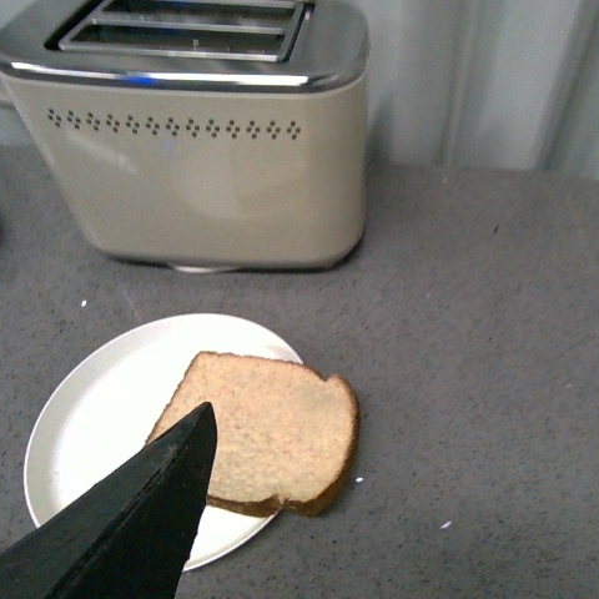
The white plate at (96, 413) appears at a camera distance of 35 centimetres.
The forward offset of the bread from the gripper's fingertips along the gripper's pointing direction is 16 centimetres.
Distance from the fingertips to the toaster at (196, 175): 31 centimetres.
